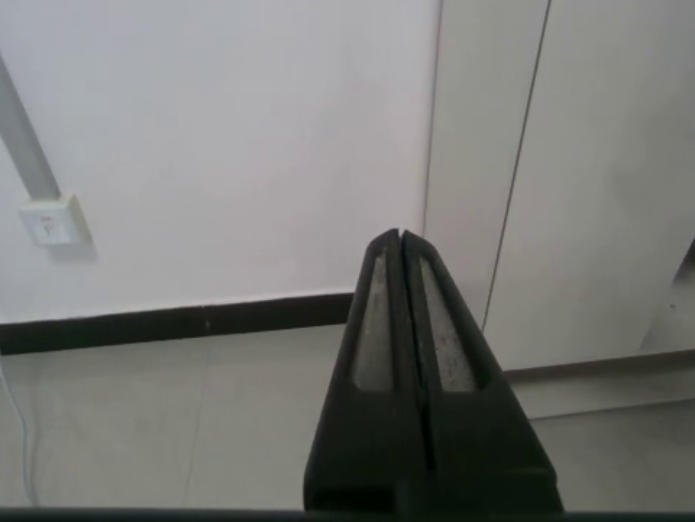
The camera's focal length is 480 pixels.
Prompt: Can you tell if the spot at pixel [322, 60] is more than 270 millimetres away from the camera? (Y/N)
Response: Y

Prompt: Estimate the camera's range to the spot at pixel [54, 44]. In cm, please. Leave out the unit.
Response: 48.8

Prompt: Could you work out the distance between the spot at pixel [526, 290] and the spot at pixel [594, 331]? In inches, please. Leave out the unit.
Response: 5.0

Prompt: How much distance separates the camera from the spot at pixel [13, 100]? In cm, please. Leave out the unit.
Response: 50.1

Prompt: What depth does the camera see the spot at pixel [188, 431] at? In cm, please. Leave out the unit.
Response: 60.2

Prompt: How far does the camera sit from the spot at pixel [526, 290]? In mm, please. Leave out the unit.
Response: 465

